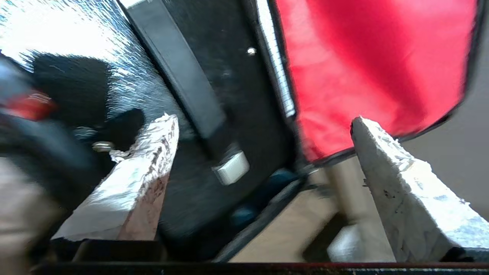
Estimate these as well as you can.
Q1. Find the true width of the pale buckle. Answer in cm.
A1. 3.4cm

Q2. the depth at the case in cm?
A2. 23.5cm

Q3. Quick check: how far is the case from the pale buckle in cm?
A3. 7.9cm

